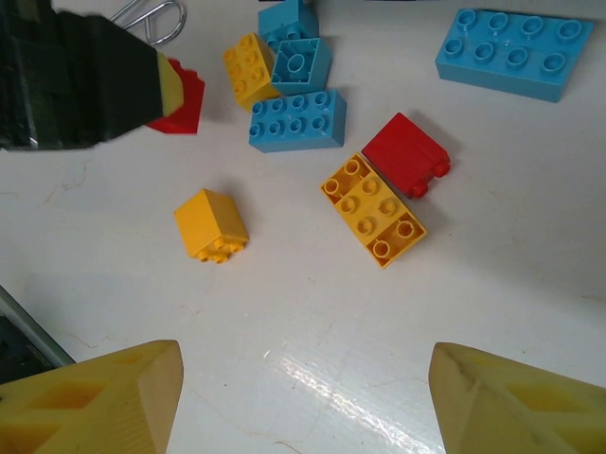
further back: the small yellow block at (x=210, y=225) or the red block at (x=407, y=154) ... The small yellow block.
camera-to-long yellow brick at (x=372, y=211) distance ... 0.208 m.
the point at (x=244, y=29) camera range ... 0.303 m.
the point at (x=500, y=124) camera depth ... 0.200 m.
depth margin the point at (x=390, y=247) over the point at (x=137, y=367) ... 0.128 m.
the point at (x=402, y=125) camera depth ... 0.211 m.
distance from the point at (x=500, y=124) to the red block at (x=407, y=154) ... 0.052 m.
